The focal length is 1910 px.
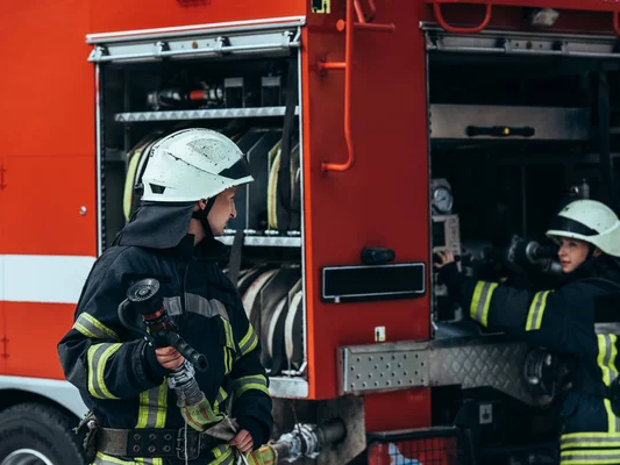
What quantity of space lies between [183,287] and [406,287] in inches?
86.9

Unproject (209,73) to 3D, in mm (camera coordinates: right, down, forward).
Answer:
(-462, -733, 8825)

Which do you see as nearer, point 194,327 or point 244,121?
point 194,327

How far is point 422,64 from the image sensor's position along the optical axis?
7.81 meters

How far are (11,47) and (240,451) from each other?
3612mm

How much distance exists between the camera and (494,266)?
924cm

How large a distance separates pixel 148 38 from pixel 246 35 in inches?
23.4

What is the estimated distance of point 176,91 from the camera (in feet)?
28.1

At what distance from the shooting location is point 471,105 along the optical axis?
28.5ft

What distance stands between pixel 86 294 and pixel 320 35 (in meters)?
2.17

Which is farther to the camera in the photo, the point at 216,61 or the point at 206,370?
the point at 216,61

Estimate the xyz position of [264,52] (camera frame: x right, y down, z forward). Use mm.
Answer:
(-182, -720, 7663)

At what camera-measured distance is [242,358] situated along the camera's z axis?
19.9 feet

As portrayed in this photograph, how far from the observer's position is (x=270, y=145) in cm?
822

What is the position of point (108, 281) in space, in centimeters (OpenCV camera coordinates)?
(-58, 14, 555)

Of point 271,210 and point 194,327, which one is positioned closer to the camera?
point 194,327

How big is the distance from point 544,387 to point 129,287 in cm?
353

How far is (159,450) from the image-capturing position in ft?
18.4

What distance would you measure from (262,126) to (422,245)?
115 cm

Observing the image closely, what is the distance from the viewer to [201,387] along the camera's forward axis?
5692mm

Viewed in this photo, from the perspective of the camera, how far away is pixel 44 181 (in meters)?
8.72
